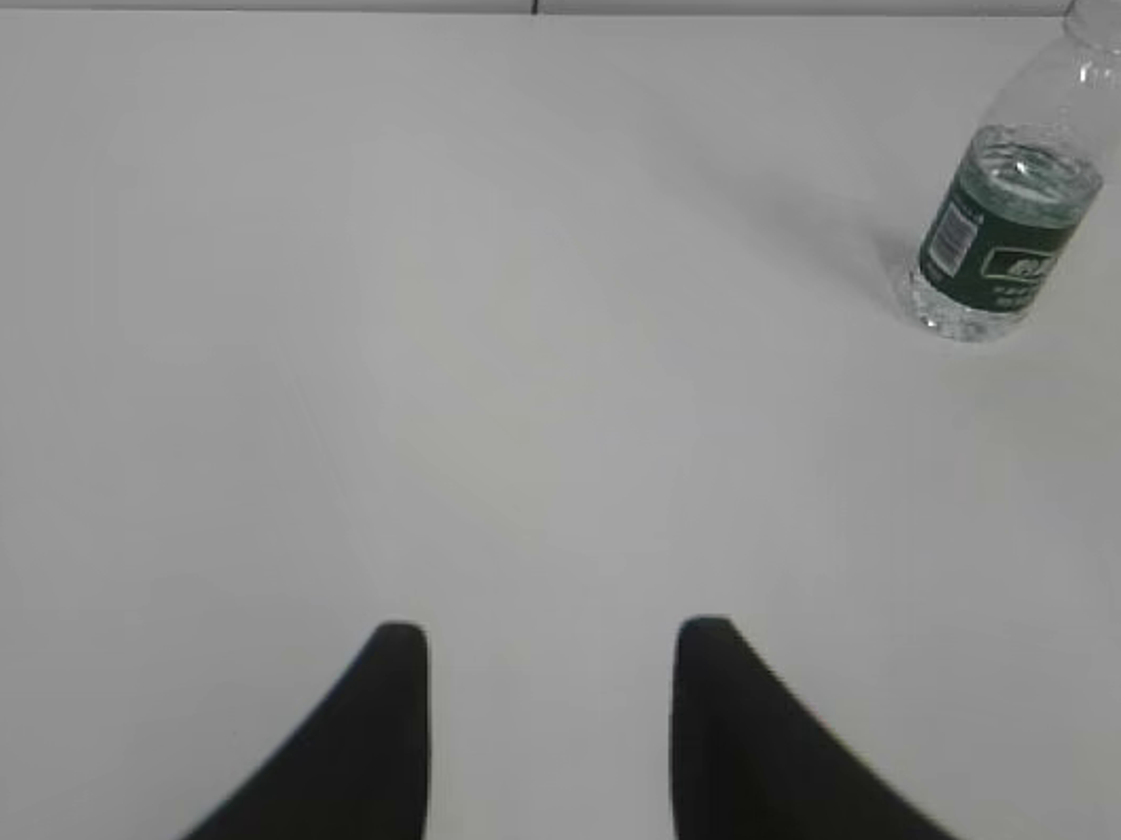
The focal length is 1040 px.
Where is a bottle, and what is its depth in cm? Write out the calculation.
Location: (1009, 195)
Edge pixels: (984, 121), (1099, 189)
Apparent span = sqrt((1099 - 984)^2 + (189 - 121)^2) = 134 px
True span ≈ 5.5 cm
Depth = focal length * true span / apparent span = 1040 * 5.5 / 134 = 42.7 cm
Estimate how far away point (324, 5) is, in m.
0.660
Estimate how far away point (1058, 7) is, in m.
0.729
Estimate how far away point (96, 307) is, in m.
0.477
